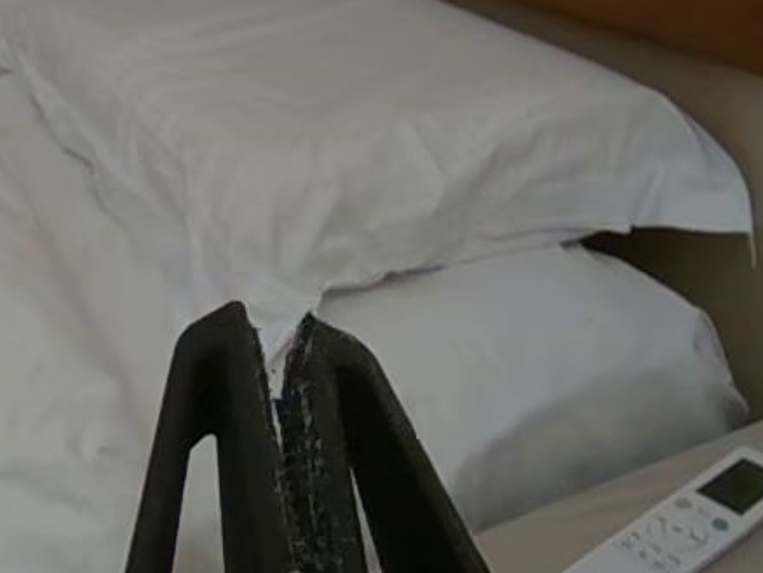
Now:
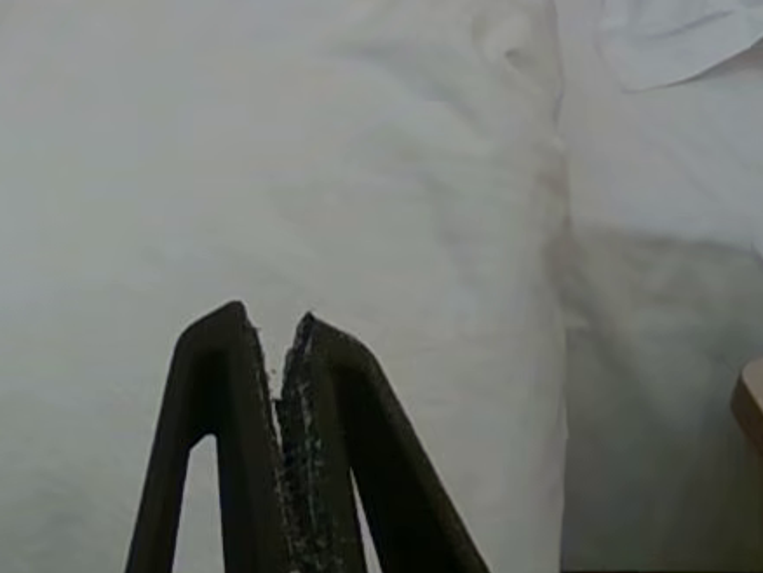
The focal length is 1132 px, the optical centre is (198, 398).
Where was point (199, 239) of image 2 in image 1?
out of view
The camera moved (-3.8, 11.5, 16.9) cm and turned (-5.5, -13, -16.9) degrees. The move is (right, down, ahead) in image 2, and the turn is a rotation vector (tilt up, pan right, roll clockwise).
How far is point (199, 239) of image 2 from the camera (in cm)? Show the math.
In image 1: out of view, so can't triangulate
Estimated depth ≈ 44.7 cm
